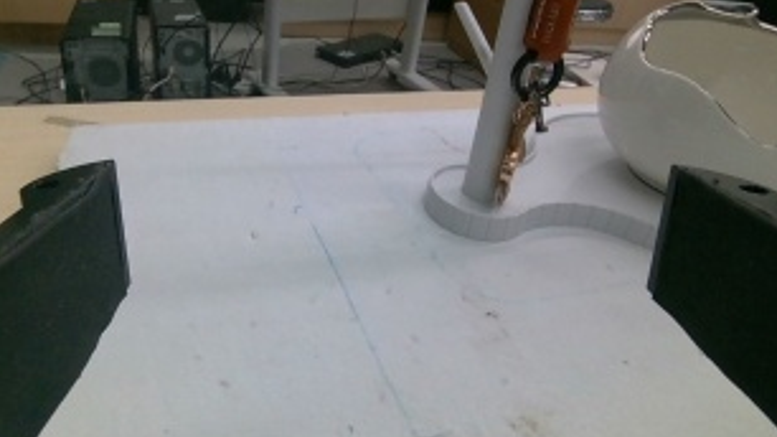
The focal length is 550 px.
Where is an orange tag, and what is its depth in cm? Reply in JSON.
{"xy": [547, 39], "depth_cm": 25.1}
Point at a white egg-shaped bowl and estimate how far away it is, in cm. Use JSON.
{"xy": [760, 82], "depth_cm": 35.3}
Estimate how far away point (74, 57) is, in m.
1.365
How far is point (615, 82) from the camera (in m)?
0.329
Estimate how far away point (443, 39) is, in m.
2.768
